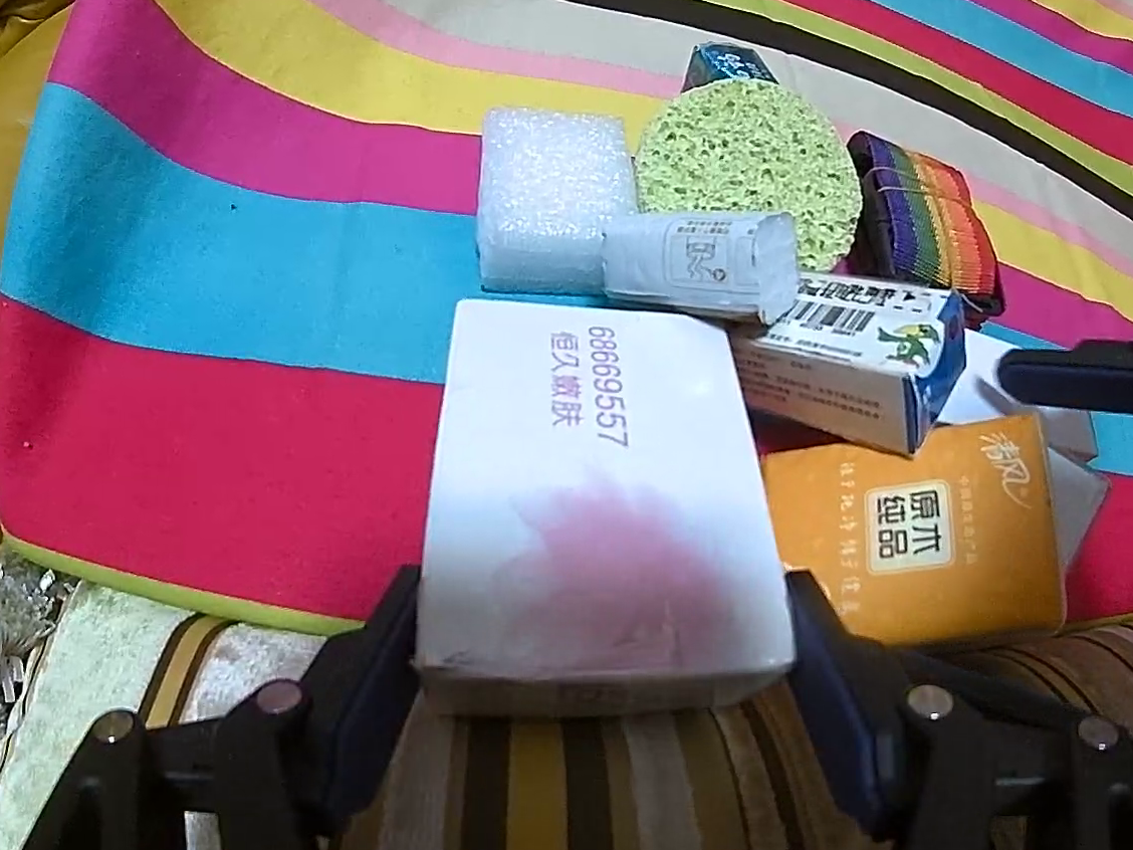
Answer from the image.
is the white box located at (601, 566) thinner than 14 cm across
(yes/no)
Yes.
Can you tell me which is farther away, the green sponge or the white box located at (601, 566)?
The green sponge.
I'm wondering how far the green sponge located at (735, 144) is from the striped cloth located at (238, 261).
16.5 cm.
